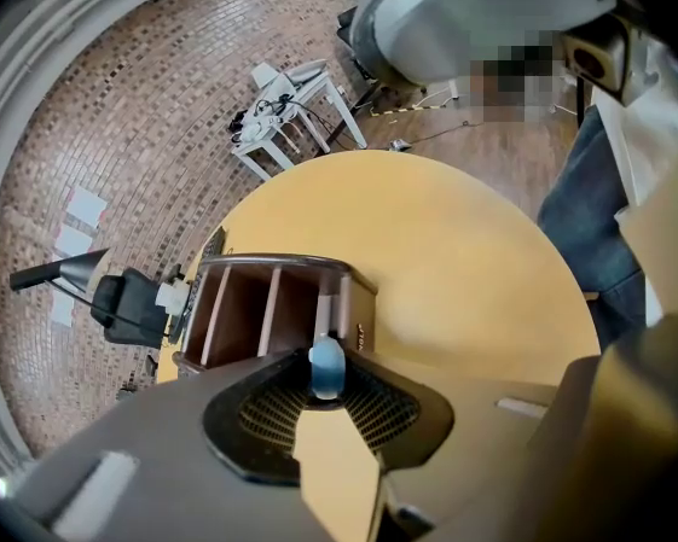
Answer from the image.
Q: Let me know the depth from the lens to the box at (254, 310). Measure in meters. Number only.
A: 0.167
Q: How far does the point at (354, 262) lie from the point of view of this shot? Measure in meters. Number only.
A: 0.219
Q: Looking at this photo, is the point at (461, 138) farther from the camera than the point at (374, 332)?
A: Yes.
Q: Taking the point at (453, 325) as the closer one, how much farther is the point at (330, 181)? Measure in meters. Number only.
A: 0.162
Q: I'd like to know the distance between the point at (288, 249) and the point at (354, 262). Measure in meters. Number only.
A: 0.129
